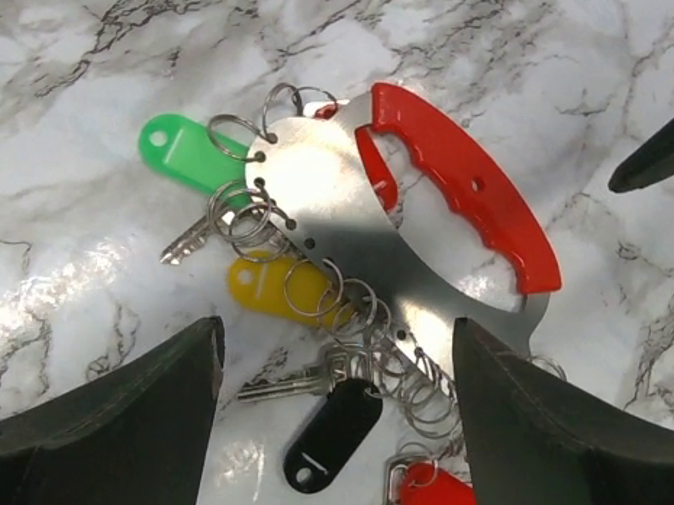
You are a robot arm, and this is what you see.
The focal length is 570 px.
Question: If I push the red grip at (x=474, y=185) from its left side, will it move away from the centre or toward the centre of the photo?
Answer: away from the centre

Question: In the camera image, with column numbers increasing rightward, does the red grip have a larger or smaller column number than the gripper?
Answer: larger

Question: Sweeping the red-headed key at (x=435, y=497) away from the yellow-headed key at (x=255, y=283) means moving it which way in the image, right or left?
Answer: right

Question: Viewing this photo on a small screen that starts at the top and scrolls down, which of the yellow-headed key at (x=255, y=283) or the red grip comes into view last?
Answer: the yellow-headed key

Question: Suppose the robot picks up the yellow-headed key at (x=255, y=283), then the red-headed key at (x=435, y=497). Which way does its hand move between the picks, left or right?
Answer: right

